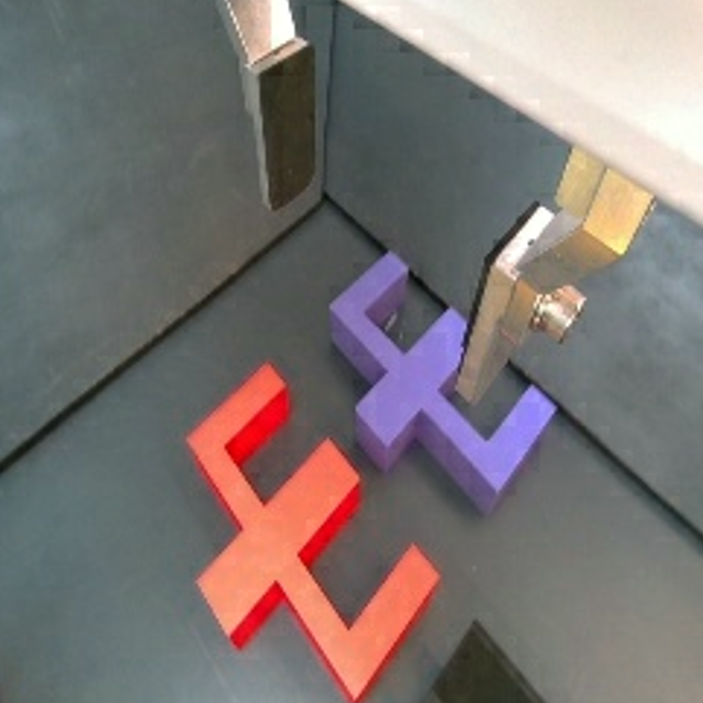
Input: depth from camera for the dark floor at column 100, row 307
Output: about 33.6 cm
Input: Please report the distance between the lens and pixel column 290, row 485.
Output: about 27.9 cm
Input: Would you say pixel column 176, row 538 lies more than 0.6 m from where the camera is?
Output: no
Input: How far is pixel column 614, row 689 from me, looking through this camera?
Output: about 25.8 cm
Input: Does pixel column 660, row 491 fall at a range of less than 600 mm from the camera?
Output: yes
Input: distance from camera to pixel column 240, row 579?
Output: about 25.2 cm
